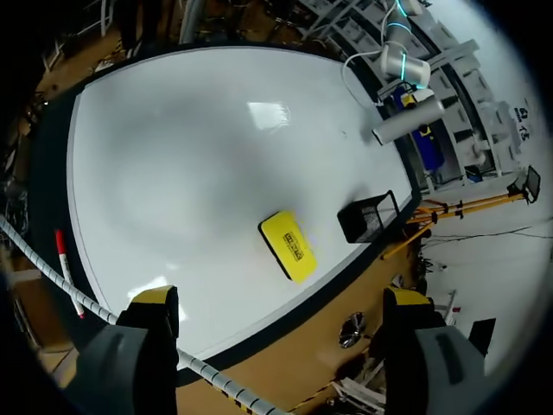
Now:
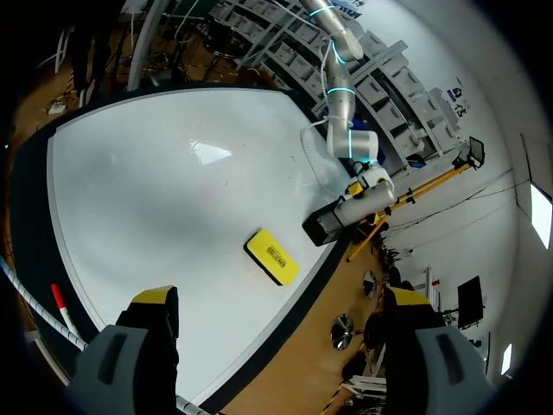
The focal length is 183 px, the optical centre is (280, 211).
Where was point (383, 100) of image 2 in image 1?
[451, 99]
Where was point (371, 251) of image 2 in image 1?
[407, 254]
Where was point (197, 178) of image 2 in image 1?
[221, 138]
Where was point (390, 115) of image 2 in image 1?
[456, 117]
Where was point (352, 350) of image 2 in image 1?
[354, 351]
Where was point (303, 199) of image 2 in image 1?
[346, 182]
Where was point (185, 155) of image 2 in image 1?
[213, 112]
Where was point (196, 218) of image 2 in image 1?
[210, 183]
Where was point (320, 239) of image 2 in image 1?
[354, 236]
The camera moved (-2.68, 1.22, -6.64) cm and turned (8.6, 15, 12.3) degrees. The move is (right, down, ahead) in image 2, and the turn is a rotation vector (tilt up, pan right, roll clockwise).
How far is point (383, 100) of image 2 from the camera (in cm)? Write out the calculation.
Same point in image 1: (451, 99)
Lens distortion: too large to triangulate
Depth: about 135.8 cm
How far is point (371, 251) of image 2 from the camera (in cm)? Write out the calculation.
Same point in image 1: (407, 254)
Lens distortion: too large to triangulate
Depth: about 226.8 cm
